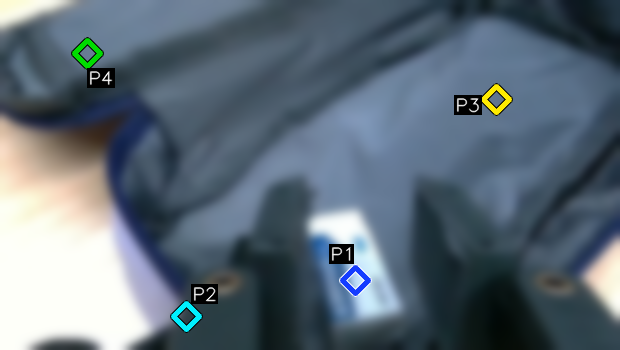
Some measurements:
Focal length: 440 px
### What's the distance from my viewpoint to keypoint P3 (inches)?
7.2in

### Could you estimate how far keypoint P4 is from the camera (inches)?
5.9in

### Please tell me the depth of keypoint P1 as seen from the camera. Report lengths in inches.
4.0in

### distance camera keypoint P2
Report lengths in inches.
2.4in

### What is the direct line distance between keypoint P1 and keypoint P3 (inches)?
4.8in

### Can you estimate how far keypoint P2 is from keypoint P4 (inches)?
4.8in

